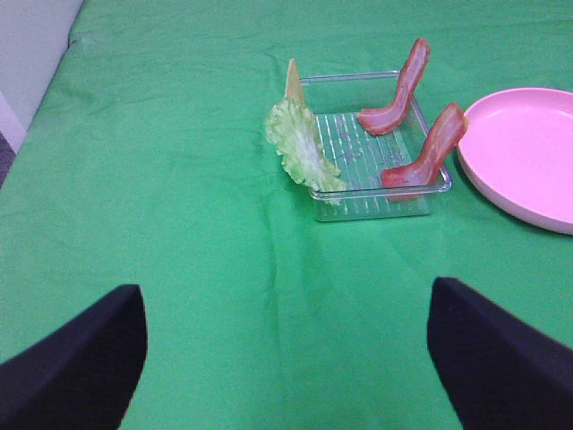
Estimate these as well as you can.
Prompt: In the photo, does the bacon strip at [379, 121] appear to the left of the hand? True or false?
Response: false

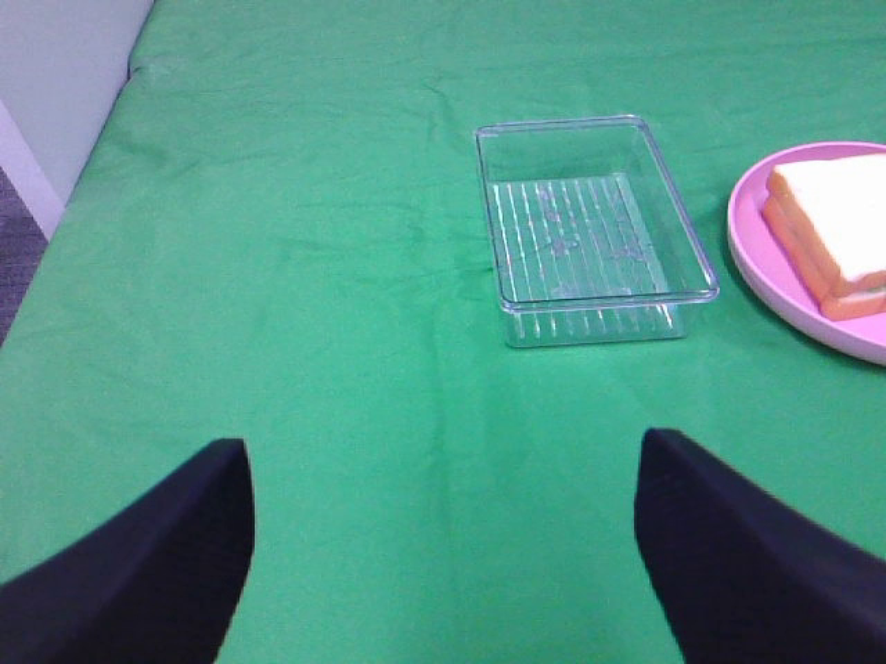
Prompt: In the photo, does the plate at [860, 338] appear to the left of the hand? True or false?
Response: false

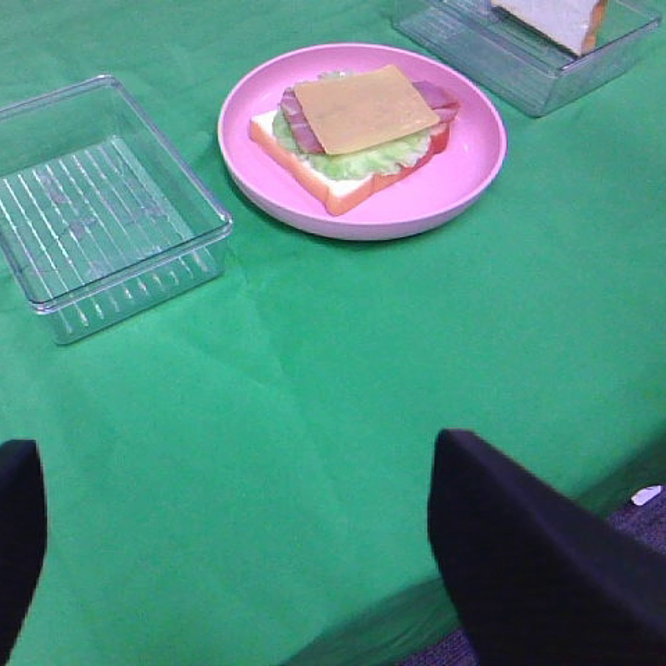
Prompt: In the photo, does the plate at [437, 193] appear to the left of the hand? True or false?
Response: false

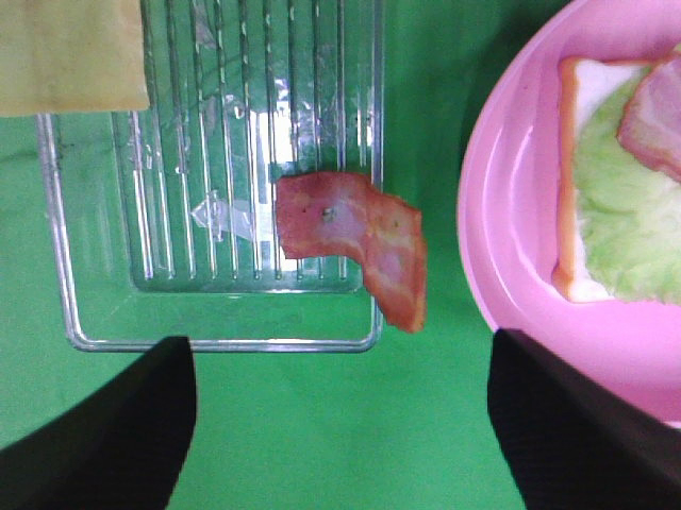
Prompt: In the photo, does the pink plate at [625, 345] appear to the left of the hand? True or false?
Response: false

